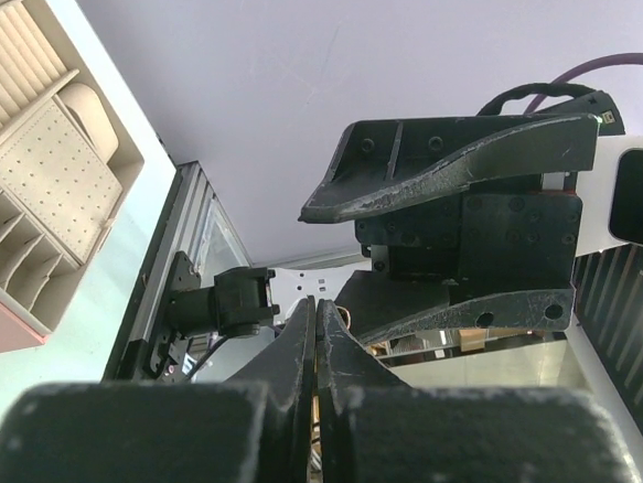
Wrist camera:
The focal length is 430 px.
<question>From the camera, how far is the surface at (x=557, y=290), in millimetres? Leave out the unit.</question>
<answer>191</answer>
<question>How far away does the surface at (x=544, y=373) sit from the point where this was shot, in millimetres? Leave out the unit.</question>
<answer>4183</answer>
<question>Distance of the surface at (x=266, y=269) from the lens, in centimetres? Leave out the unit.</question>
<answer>54.8</answer>
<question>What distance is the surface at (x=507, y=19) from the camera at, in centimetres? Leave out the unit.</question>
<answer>63.9</answer>
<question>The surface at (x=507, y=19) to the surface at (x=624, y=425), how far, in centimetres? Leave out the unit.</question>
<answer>398.9</answer>
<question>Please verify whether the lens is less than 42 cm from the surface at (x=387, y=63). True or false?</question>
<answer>False.</answer>
